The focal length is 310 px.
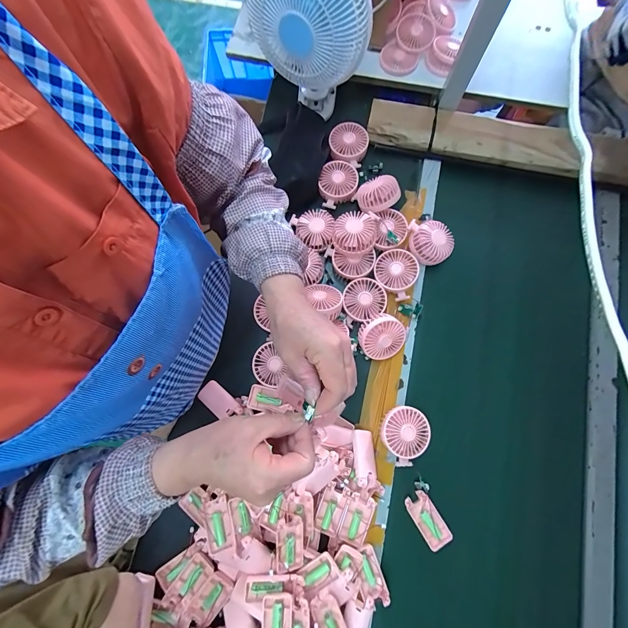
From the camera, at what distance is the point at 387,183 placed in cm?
64.2

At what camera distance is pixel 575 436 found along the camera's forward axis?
0.606 m

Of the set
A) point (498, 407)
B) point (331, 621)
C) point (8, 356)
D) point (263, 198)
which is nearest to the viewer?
point (8, 356)

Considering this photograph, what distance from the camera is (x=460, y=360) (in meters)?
0.717

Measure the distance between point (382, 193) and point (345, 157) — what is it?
0.459ft

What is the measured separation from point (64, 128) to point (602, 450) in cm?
90.3

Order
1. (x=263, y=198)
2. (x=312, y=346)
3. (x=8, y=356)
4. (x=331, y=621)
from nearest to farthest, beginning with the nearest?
(x=8, y=356), (x=312, y=346), (x=263, y=198), (x=331, y=621)

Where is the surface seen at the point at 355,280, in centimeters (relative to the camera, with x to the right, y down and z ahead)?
(8.4, -6.9, 62.7)

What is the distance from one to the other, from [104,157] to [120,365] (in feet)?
0.472

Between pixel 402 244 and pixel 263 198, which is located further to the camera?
pixel 402 244

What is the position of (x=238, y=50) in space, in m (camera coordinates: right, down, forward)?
(-0.187, -0.654, 0.758)

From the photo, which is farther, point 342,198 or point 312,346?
point 342,198

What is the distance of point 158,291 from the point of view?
0.243m

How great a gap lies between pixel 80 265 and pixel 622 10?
1.216m

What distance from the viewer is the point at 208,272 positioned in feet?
1.131

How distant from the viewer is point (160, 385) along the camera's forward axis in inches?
12.38

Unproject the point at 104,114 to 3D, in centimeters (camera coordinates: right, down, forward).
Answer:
(-12.0, -11.5, 17.6)

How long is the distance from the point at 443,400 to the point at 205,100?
736 mm

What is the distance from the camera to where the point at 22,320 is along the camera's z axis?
181 mm

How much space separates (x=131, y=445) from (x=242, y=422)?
115 mm

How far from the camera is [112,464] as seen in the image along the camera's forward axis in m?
0.261

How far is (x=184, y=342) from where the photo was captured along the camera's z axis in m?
0.320
